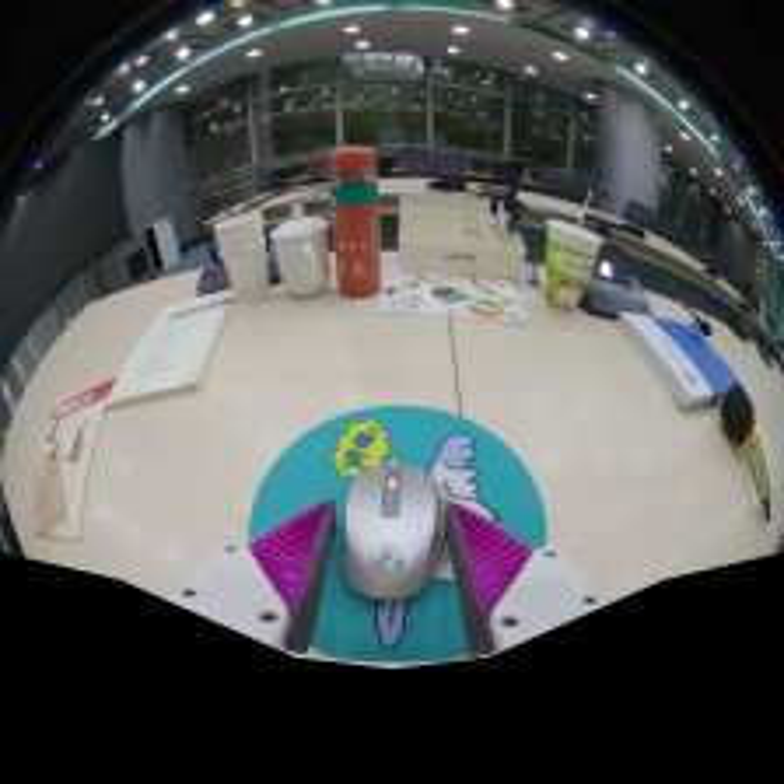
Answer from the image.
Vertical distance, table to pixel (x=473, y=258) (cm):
3
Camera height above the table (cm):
21
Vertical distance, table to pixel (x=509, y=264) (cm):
3
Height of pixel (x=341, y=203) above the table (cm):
15
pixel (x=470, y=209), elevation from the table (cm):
10
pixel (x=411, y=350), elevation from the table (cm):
0
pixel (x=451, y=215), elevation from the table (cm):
9
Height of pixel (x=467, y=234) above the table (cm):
7
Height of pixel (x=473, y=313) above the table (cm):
0
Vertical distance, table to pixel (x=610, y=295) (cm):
3
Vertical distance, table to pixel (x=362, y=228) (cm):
11
